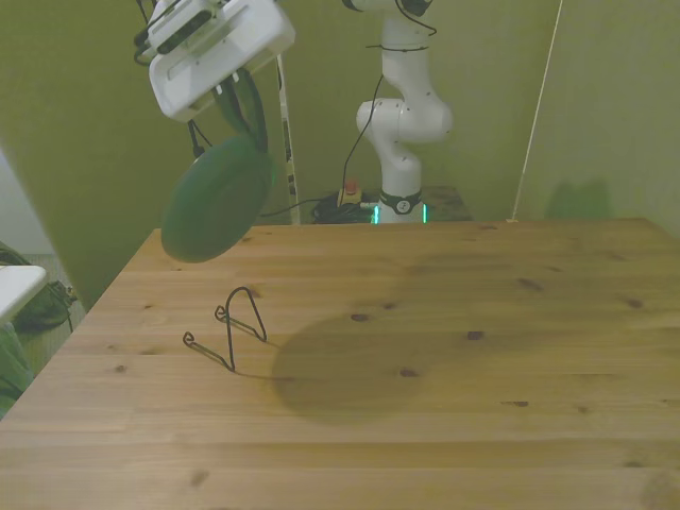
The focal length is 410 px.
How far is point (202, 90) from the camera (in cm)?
52.0
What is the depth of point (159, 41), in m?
0.515
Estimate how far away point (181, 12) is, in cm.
48.6
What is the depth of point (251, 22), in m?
0.480
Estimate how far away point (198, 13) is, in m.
0.493
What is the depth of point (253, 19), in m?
0.479
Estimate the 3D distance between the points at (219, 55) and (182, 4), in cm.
6.6
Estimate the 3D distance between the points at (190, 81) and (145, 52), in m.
0.072
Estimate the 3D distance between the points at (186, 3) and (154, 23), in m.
0.057
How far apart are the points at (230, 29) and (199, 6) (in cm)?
4.5
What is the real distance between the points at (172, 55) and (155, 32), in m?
0.030
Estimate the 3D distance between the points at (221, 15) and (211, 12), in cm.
1.5
